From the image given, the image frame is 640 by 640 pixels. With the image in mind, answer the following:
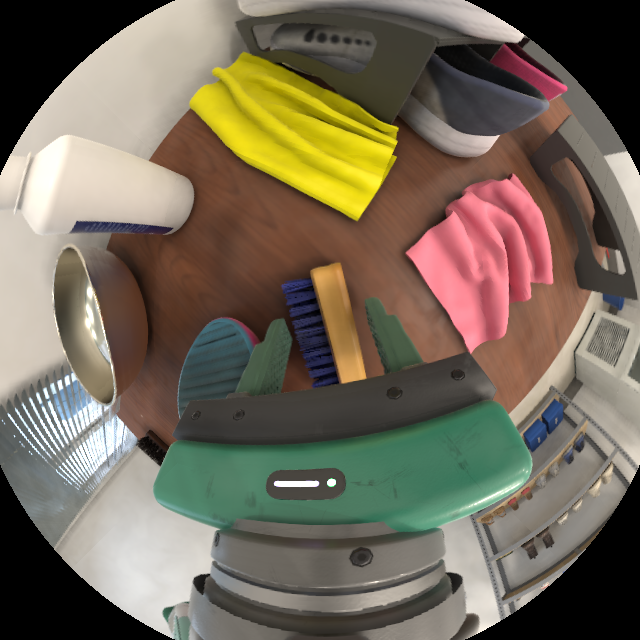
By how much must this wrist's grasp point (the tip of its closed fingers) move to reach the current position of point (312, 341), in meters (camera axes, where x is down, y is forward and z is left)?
(0.016, 0.002, 0.010)

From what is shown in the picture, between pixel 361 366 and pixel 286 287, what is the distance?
0.260 feet

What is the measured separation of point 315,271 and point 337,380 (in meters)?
0.086

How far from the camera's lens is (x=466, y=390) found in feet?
0.155

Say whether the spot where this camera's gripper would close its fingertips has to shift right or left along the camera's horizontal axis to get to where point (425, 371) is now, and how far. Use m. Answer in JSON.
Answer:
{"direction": "right", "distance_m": 0.028}

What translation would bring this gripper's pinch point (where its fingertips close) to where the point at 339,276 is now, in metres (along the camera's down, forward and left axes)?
(-0.029, -0.017, -0.008)

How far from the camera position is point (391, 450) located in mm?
40

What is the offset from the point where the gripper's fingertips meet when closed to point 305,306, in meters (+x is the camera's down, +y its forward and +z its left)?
(-0.010, -0.002, 0.015)

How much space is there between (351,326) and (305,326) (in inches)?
1.49

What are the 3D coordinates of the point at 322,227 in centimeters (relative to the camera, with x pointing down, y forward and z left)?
(-7.7, 16.4, -0.2)

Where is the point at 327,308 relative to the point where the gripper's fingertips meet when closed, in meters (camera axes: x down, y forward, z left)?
(-0.008, -0.011, 0.000)

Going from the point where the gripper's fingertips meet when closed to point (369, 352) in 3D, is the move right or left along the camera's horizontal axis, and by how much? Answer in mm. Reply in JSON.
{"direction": "right", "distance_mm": 41}

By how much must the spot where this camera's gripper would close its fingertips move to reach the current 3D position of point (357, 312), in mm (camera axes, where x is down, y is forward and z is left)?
(-7, 29, -28)

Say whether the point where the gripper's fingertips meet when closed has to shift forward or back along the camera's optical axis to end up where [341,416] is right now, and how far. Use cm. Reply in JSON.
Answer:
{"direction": "back", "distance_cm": 9.9}

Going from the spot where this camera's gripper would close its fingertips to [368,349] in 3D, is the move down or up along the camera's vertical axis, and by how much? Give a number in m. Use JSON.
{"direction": "down", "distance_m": 0.027}

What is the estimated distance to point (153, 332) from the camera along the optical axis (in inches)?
8.12

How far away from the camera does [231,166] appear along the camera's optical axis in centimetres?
15.2

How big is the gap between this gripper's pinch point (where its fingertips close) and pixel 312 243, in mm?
67

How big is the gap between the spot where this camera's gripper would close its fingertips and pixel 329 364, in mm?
40

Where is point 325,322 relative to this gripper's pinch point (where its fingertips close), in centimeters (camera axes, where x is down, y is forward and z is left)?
(0.1, -0.8, 0.1)
